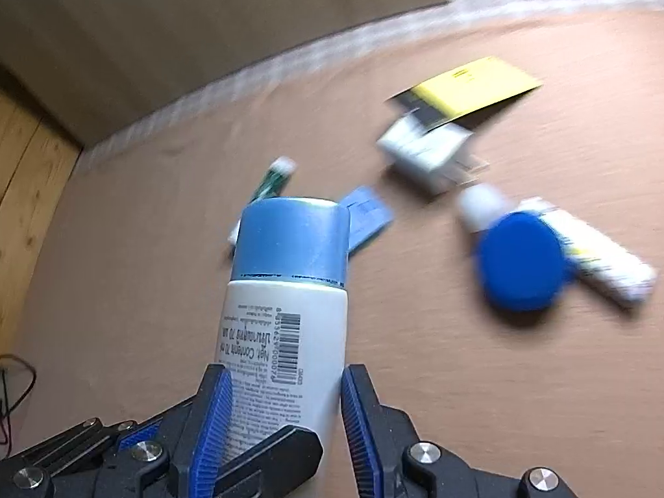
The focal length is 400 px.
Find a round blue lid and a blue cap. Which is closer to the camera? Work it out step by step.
Round blue lid: at (522, 263), depth ≈ 17.1 cm
Blue cap: at (291, 239), depth ≈ 13.6 cm
Depths: 13.6 < 17.1
Closer to the camera: blue cap
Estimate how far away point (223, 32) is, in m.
0.373
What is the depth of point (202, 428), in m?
0.091
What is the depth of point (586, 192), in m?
0.176
